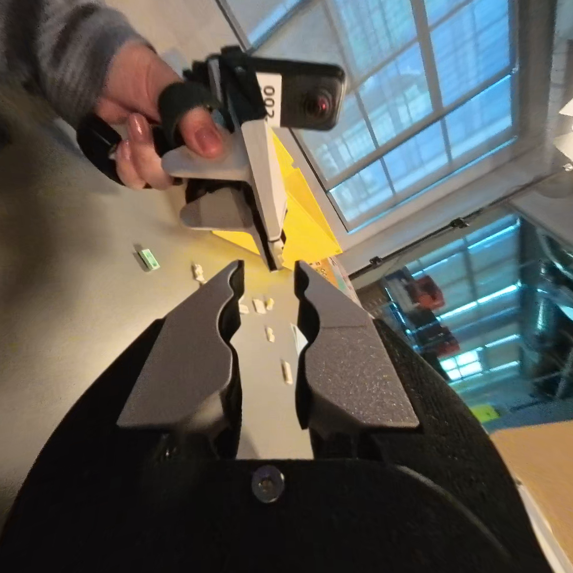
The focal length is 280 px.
Q1. Quick one: depth of the spot at pixel (302, 305)?
a. 25.4 centimeters b. 7.1 centimeters c. 16.7 centimeters d. 10.9 centimeters
A1. d.

Q2. Checking: how far is the spot at pixel (201, 280) from my camera right now?
a. 25.6 centimeters b. 48.8 centimeters
A2. a.

Q3. How far back from the lens is the spot at pixel (217, 266)?
a. 17.6 centimeters b. 30.2 centimeters c. 10.3 centimeters d. 6.0 centimeters
A3. b.

